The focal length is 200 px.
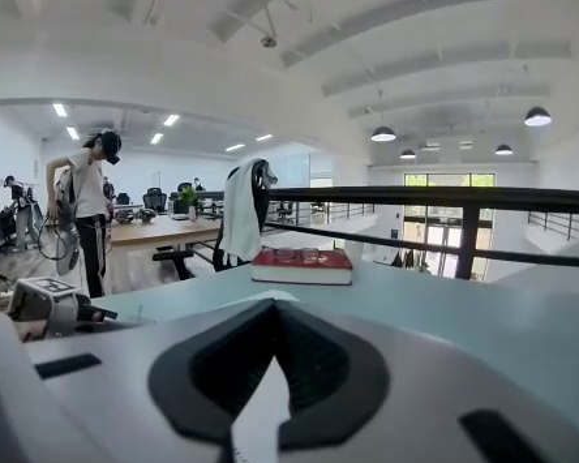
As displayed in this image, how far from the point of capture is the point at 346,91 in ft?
13.002

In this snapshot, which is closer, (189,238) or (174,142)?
(189,238)

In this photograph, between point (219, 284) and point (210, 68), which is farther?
point (210, 68)

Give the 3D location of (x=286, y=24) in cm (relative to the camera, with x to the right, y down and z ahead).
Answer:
(-1.5, -334.7, 218.3)

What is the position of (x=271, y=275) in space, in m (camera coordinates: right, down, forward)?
(-0.047, 0.120, 0.531)

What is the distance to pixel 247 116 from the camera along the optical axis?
3.148 m

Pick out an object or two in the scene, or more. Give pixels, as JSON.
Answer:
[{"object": "thin white sheet", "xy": [258, 433]}]

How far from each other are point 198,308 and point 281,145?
5955 millimetres

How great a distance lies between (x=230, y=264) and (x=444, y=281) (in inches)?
35.33

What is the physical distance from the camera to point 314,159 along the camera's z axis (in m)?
5.506

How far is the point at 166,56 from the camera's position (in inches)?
76.90

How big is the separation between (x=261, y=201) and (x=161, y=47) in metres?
3.301

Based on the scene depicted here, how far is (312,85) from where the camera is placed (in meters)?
4.111

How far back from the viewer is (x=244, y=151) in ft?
19.321

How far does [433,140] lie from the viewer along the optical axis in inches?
193.87

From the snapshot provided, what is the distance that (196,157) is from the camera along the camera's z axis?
18.734ft

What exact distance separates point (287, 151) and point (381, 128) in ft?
9.647

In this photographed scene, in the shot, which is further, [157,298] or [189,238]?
[189,238]
